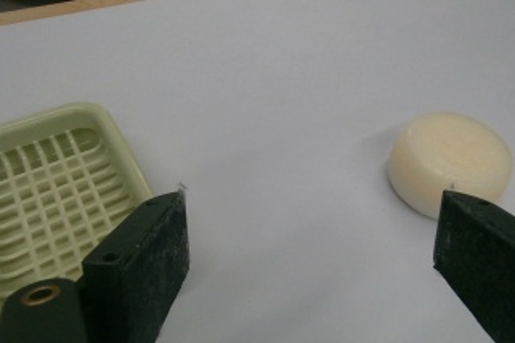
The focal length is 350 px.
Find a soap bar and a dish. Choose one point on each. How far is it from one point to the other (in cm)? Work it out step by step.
Soap bar: at (450, 162), depth ≈ 19.0 cm
Dish: at (32, 199), depth ≈ 18.1 cm
Offset in the image plane ≈ 22.4 cm
Depth offset = 19.0 − 18.1 = 0.9 cm
Distance = √(offset in the image plane² + depth offset²) = √(22.4² + 0.9²) = 22.4 cm
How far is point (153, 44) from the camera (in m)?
0.301
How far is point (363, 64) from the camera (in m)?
0.304
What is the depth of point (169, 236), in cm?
8.6
